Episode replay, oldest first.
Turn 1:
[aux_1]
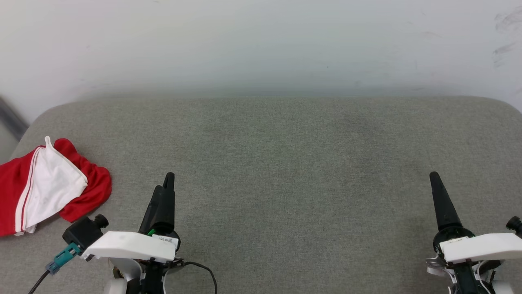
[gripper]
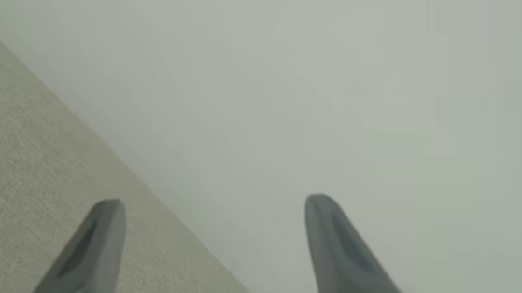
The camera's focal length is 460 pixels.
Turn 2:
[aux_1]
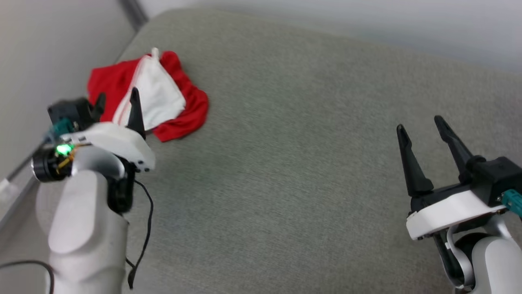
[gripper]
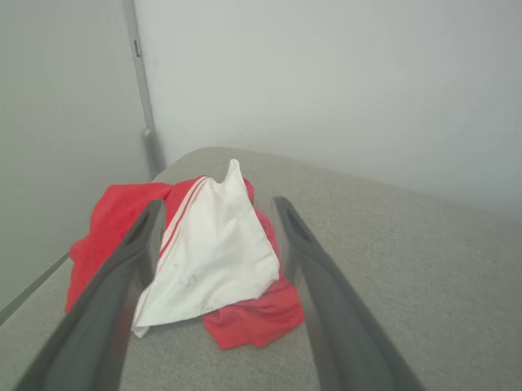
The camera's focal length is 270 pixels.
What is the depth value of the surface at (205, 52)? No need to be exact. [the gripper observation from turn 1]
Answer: About 24 inches.
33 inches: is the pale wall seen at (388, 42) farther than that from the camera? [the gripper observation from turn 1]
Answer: no
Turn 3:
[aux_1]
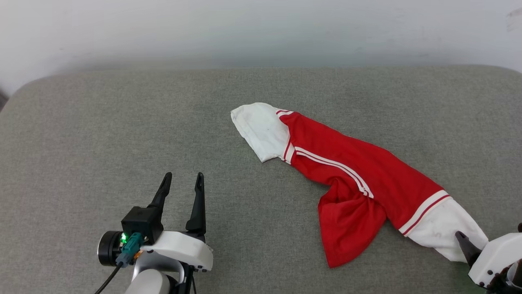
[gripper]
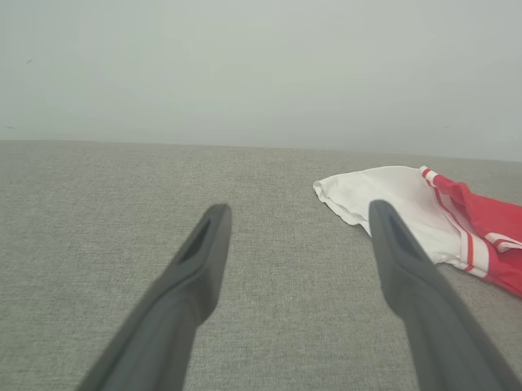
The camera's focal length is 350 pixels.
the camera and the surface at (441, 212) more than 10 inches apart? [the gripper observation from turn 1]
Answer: yes
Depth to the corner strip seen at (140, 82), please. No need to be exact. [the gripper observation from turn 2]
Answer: The depth is 25 inches.
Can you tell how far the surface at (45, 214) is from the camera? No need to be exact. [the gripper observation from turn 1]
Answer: It's about 12 inches away.
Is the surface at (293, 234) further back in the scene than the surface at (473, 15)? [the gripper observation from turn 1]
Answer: yes
